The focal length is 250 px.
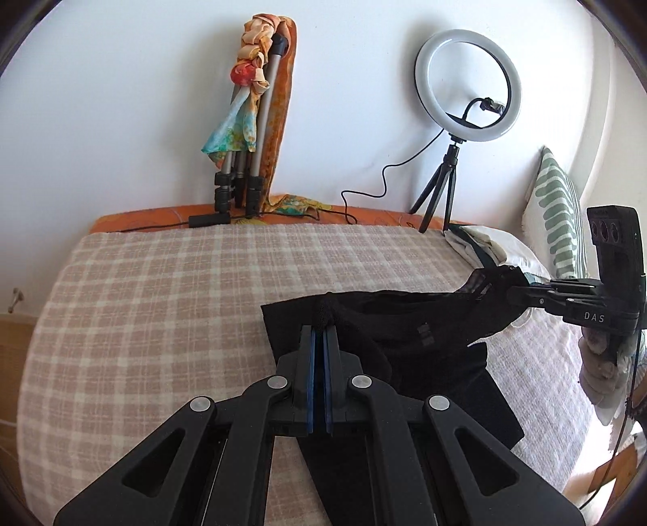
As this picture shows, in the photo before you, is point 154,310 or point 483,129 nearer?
point 154,310

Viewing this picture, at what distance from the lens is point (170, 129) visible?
11.81 inches

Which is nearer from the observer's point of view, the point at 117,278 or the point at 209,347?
the point at 209,347

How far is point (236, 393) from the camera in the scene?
17.7 centimetres

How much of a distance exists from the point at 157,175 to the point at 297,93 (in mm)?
272

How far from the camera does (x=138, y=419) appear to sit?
0.434 ft

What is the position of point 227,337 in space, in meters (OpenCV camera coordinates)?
(-0.087, 0.065, 0.218)

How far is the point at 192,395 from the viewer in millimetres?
165

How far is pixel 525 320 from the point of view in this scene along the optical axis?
1.088 ft

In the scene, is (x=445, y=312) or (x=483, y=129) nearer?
(x=445, y=312)

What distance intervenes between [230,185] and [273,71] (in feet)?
0.612

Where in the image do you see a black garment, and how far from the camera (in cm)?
[425, 355], 20.5 cm

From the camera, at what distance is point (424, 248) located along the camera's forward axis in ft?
1.434

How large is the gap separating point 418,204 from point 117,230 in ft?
2.069

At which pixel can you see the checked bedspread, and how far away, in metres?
(182, 291), 0.246 metres

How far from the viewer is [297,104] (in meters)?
0.343

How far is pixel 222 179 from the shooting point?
33.6cm

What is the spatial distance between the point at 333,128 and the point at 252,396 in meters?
0.433

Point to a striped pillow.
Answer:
[560,214]

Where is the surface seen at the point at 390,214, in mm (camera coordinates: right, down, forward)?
(160, -122, 541)

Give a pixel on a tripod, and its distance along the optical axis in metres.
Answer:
[451,156], 0.432 metres
